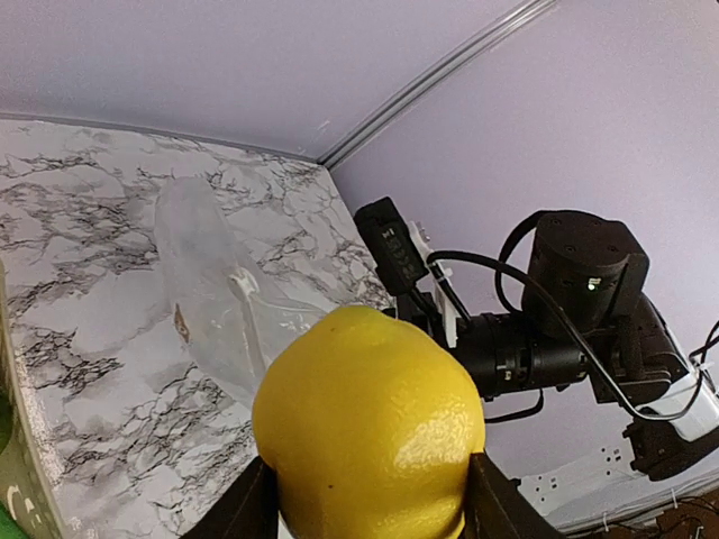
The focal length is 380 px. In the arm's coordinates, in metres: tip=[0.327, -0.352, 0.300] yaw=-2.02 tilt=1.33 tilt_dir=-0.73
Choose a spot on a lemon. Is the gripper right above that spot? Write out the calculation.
Lemon: at (367, 421)
Spot straight below the gripper: (370, 474)
Offset right in the image: about -0.022 m
Offset up in the image: about 0.004 m
Image right, in the arm's axes = (cos(yaw), sin(yaw)) = (cos(-2.02), sin(-2.02)) = (-0.434, -0.901)
Image up, in the arm's axes = (-sin(yaw), cos(yaw)) = (0.901, -0.434)
Move = offset right * image right + offset up * image up = -0.022 * (-0.434, -0.901) + 0.004 * (0.901, -0.434) = (0.013, 0.018) m
New position = tip + move = (0.327, -0.352) + (0.013, 0.018) = (0.340, -0.334) m
Distance to move = sqrt(0.013^2 + 0.018^2) = 0.022 m
Lined up (within 0.02 m)? 0.022 >= 0.02, so no
